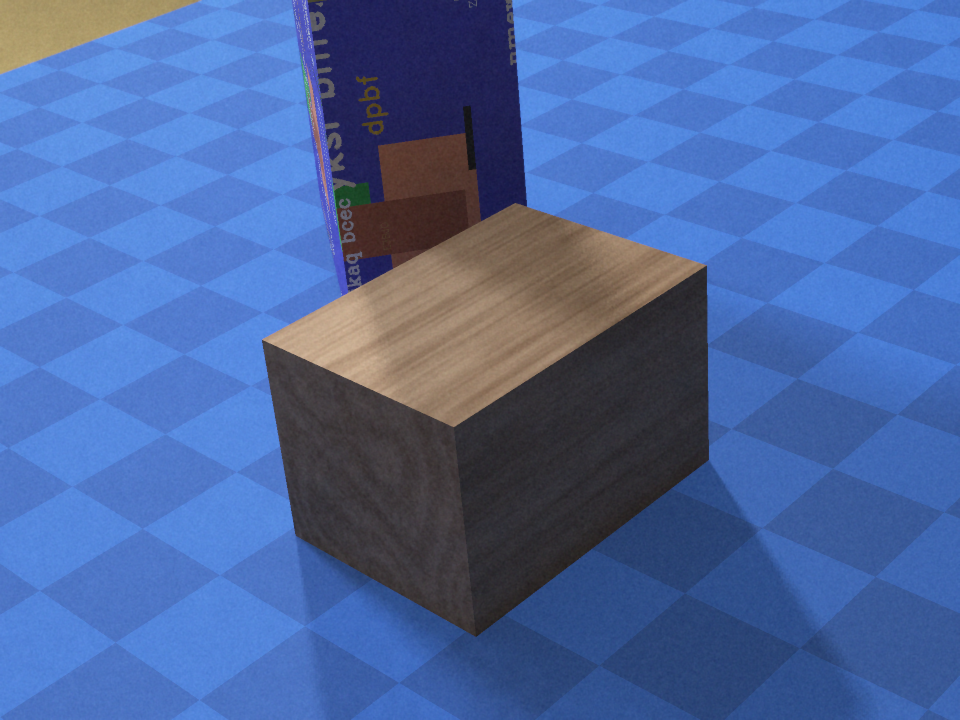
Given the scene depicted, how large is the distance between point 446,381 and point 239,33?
0.306 meters

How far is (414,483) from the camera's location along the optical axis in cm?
25.5

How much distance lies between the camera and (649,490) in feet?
0.943

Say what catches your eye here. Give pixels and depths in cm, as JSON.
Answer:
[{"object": "block", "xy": [492, 408], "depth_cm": 24.7}]

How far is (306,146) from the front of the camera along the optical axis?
0.443 m

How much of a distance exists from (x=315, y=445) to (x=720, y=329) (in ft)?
0.348

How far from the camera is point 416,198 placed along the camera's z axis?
0.316 m

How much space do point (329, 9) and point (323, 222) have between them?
0.111 m

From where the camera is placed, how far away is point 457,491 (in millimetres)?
248

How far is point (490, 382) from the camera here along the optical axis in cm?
25.1

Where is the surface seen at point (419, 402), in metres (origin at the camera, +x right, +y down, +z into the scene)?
(-0.009, 0.007, 0.248)

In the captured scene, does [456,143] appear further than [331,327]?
Yes

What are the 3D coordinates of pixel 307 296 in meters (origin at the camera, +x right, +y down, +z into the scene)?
(-0.039, -0.014, 0.368)

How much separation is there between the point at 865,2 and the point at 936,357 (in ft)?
0.707

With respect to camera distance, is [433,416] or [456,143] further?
[456,143]

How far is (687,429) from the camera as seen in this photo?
0.953 ft

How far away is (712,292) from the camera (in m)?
0.354

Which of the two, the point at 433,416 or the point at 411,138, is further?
the point at 411,138
